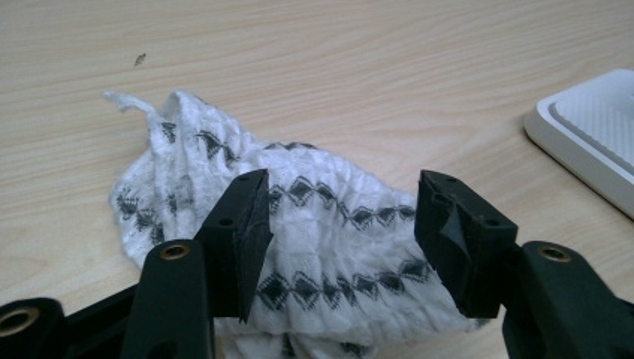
depth of the cloth seen at column 314, row 247
(Unit: centimetres) Number only. 9.9
depth of pixel column 289, row 241
(Unit: centimetres) Number only. 10.0
depth of pixel column 311, row 132
(Unit: centimetres) Number only. 19.7
depth of pixel column 503, row 114
(Unit: centimetres) Number only. 21.8
depth of pixel column 242, row 38
(Unit: centimetres) Number only. 25.7
depth of pixel column 516, row 187
(Unit: centimetres) Number only. 18.0
In the actual world, pixel column 289, row 241 is how far from pixel column 242, row 38? (Unit: centimetres) Number only. 21.1
At what distance from the camera does pixel column 365, row 84 appear? (Unit: centimetres) Number only. 22.9
